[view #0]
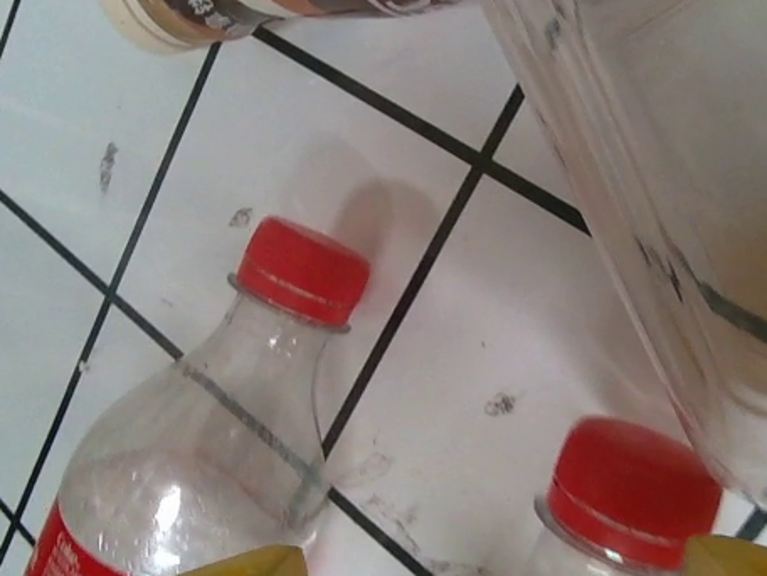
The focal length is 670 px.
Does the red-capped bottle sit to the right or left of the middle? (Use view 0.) left
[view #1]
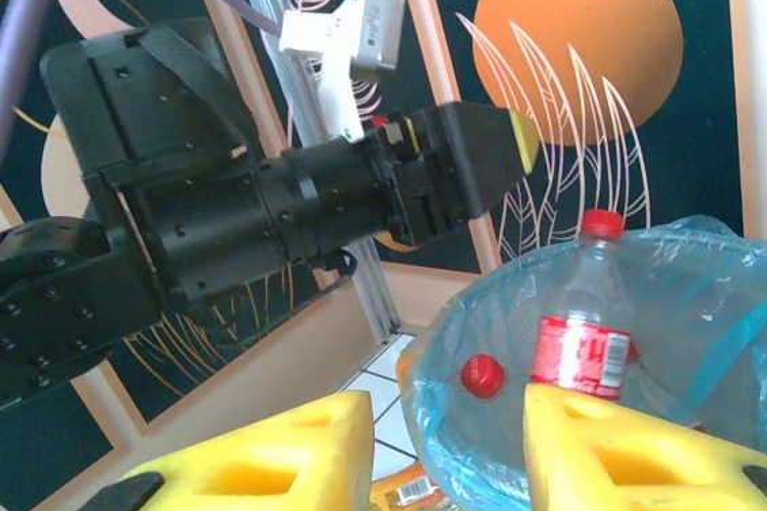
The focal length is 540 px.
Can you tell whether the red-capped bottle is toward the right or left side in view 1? right
